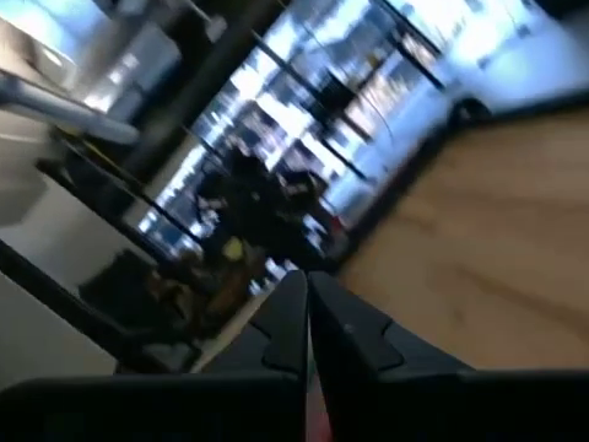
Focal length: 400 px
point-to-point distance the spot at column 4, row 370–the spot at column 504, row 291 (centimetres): 419
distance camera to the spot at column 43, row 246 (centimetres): 366
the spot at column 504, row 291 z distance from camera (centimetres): 38
